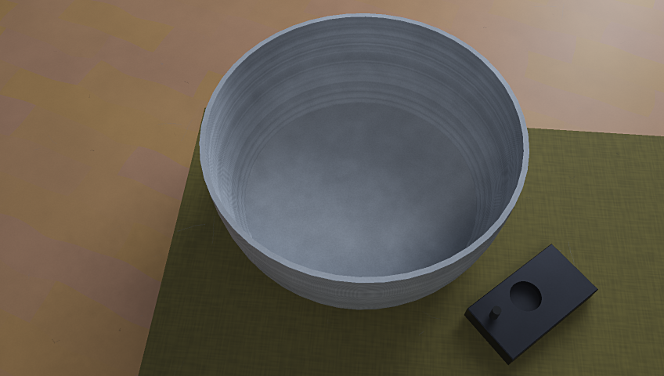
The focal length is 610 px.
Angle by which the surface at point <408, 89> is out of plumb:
17 deg
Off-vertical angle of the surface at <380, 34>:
2 deg
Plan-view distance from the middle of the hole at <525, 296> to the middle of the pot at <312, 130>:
5 inches
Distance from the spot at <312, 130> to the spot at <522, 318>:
8 inches
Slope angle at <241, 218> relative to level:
68 deg
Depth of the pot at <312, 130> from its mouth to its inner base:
3 inches
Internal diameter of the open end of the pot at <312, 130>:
7 inches
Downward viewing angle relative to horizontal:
59 deg
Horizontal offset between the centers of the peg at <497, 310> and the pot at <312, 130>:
5 inches
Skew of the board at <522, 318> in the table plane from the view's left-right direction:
36 deg
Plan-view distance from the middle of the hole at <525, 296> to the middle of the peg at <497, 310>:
1 inch
